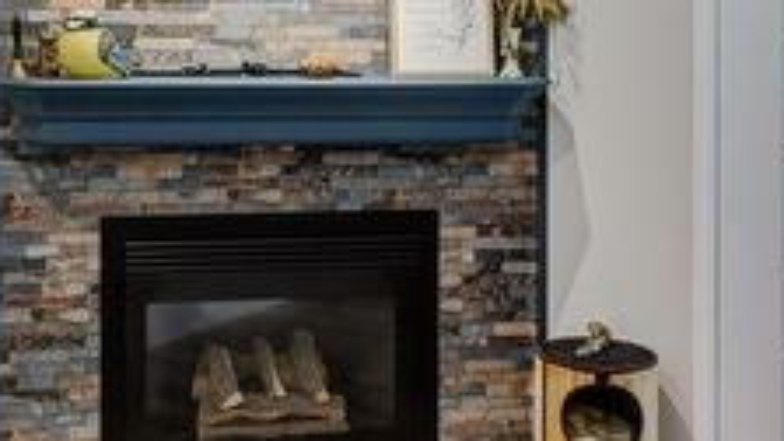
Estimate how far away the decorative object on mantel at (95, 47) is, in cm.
278.8
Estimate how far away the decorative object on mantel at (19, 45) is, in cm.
291.1
